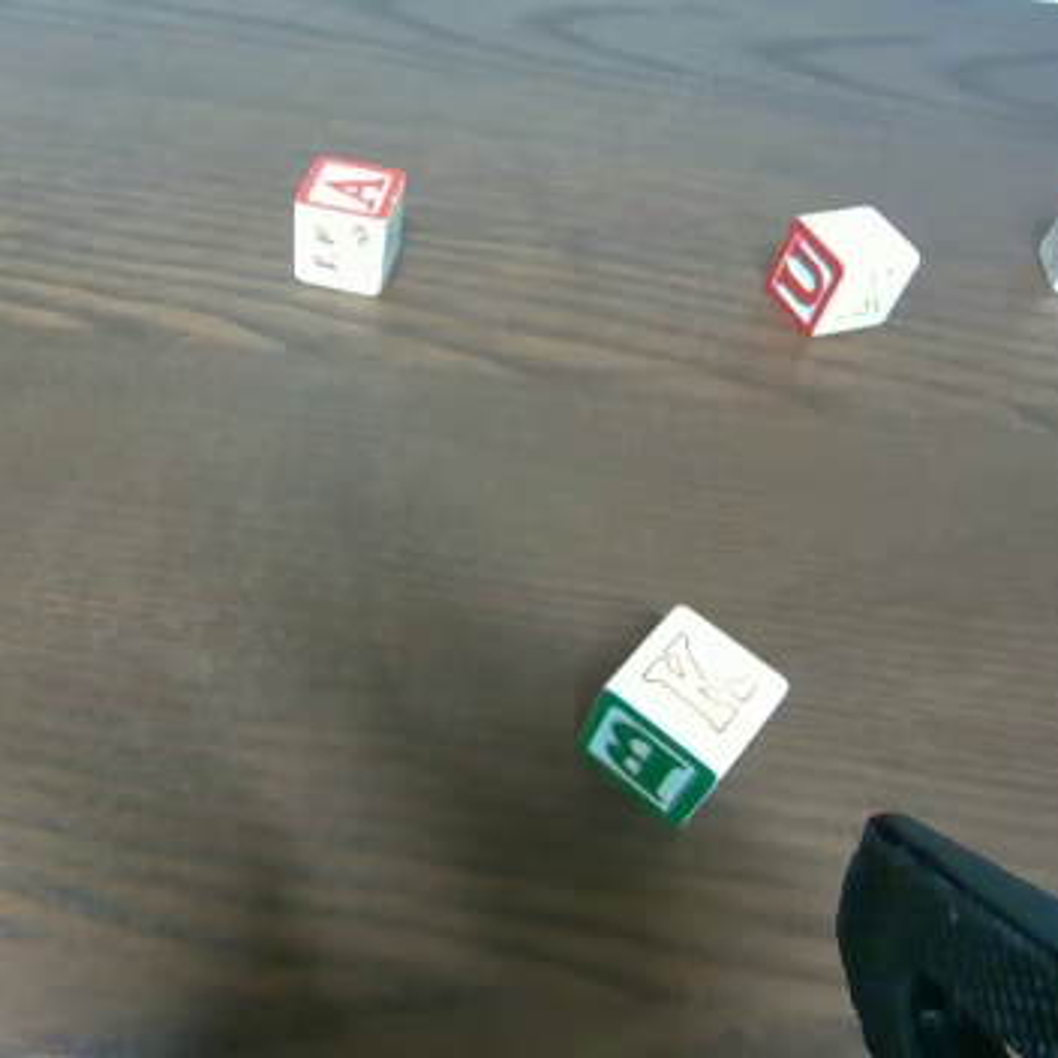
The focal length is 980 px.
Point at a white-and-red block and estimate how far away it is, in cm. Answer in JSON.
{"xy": [846, 262], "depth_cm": 31.0}
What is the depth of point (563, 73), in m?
0.435
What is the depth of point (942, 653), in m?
0.255
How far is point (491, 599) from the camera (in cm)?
25.4
